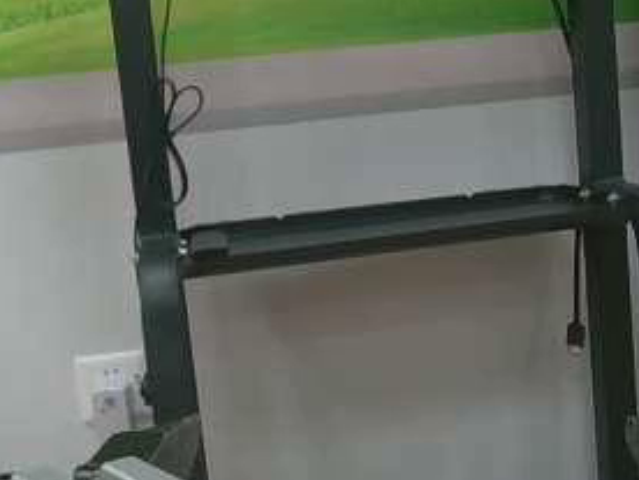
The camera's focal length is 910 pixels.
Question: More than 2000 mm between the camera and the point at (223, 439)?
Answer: No

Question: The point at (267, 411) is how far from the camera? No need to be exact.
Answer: 1163 mm

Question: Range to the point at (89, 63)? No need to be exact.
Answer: 1079 mm

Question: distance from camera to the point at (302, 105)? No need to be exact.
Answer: 1114 mm

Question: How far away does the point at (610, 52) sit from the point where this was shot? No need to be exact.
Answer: 1014 mm

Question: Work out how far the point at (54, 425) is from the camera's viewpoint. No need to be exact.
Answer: 1135 mm

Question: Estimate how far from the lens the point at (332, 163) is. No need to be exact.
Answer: 1129 mm

